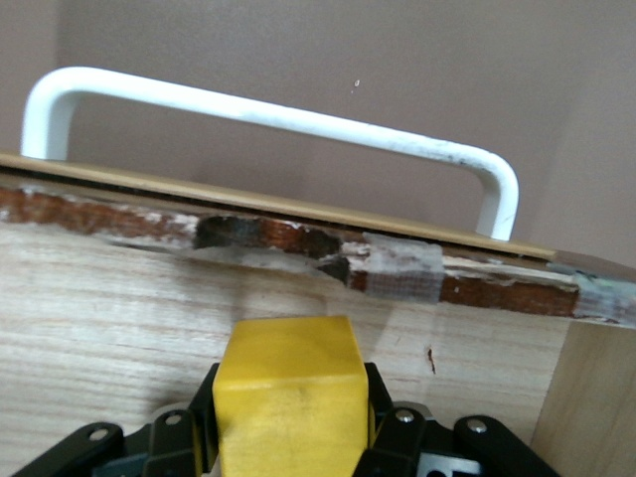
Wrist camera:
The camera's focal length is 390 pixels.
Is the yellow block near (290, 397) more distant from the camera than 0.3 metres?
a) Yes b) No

b

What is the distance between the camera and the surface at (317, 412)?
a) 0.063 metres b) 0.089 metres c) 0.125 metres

c

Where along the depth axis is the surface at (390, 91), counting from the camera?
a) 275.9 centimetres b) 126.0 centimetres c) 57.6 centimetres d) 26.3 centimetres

d

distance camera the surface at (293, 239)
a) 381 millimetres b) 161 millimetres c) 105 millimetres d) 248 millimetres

c

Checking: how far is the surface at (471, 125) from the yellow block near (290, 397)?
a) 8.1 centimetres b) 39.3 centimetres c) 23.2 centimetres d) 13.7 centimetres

c

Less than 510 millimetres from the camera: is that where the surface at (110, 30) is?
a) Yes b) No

a

